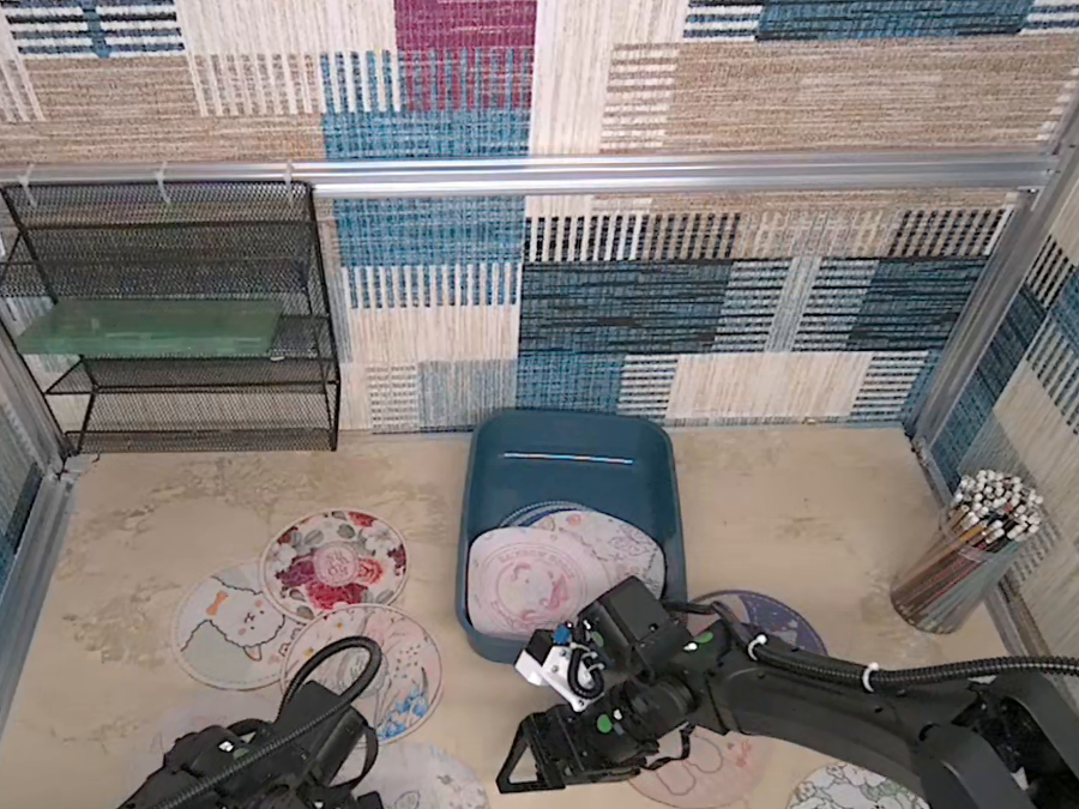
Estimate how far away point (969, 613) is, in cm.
101.0
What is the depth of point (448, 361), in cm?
118.6
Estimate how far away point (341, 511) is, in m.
1.150
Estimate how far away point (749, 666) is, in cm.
64.0
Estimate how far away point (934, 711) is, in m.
0.523
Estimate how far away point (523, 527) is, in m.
1.122
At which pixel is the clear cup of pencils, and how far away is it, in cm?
(989, 508), 90.3 cm
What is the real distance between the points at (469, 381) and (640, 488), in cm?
26.4
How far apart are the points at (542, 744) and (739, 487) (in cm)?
56.0
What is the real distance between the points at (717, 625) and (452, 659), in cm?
37.0
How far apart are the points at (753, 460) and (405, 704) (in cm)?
57.7
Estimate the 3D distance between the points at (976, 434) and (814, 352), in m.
0.227
